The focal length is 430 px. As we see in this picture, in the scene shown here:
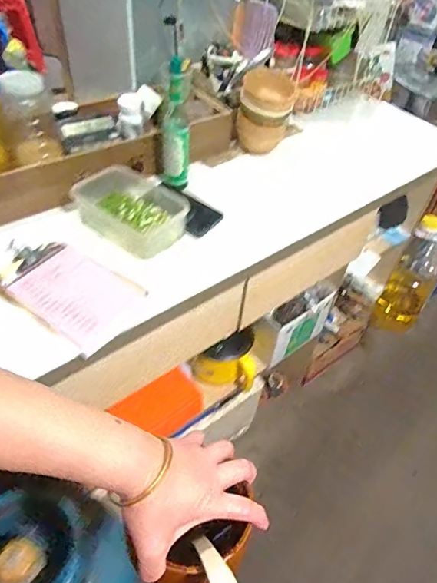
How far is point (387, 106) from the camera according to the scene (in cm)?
130.3

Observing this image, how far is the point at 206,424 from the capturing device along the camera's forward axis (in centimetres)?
116.3

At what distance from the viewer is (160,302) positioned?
68.0 centimetres

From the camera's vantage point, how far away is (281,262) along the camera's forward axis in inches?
32.97

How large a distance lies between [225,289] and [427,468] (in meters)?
1.20

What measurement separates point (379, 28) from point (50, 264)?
1.13 m

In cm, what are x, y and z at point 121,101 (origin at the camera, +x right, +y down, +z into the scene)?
(-19.2, -37.7, 87.1)

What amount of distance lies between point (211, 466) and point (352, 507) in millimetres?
1202

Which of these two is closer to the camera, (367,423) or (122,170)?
(122,170)

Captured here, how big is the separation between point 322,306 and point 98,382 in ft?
2.33

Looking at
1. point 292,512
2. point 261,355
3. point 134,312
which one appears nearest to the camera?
point 134,312

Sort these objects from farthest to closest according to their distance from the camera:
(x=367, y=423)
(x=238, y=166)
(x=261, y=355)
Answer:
(x=367, y=423)
(x=261, y=355)
(x=238, y=166)

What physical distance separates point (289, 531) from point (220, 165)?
110.5cm

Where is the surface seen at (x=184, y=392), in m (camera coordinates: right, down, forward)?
(-0.067, 0.203, 0.863)

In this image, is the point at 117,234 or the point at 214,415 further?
the point at 214,415

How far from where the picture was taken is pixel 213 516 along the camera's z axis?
34.8 centimetres

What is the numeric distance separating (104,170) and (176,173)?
13.4 cm

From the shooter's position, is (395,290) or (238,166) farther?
(395,290)

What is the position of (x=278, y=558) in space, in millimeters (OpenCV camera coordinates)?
(180, 799, 1275)

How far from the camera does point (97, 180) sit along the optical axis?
0.81 meters

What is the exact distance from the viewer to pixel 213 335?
850mm

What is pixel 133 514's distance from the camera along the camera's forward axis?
1.037ft

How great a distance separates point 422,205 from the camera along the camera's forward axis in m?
1.27
